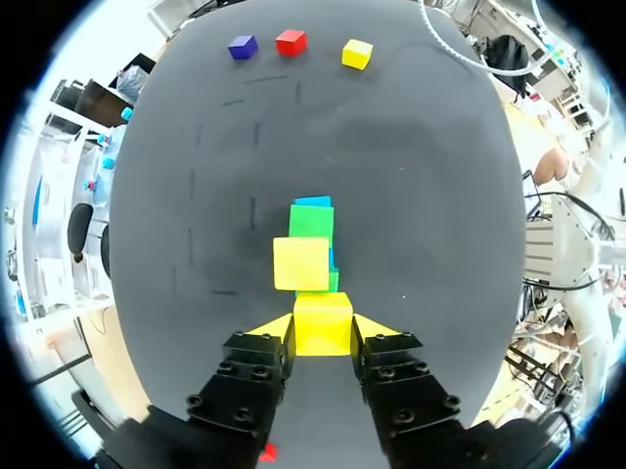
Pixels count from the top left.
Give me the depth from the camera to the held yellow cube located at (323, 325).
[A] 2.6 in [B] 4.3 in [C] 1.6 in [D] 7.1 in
[B]
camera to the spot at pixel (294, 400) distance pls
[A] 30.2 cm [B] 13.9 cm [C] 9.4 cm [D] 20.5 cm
[D]
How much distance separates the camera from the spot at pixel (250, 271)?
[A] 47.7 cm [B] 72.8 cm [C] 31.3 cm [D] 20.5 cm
[D]
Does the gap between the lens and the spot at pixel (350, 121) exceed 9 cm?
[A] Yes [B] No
[A]
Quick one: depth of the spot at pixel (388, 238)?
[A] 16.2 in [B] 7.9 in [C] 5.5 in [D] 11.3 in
[B]
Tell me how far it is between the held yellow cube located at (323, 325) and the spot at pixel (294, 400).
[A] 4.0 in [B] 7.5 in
[B]
